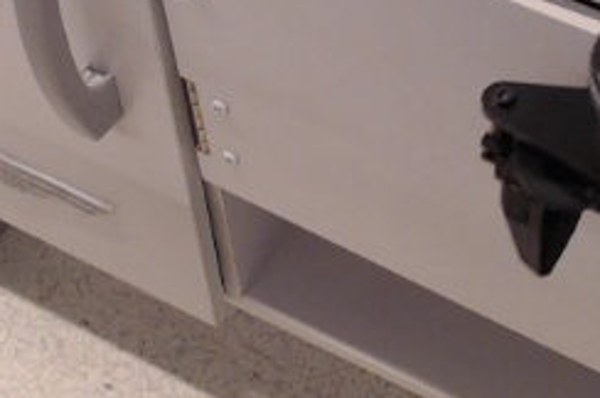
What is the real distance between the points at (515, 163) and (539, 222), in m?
0.019
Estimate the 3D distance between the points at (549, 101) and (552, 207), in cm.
3.4
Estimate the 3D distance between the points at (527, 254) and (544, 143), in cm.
5.4
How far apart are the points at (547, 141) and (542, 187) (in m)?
0.018
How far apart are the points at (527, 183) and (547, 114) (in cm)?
2.0
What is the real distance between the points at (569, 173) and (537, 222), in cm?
1.7
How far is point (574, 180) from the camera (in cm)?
41.6
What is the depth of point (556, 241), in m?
0.451
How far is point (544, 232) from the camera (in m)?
0.429
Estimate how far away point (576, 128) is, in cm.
40.5
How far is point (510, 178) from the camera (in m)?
0.415
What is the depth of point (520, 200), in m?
0.418
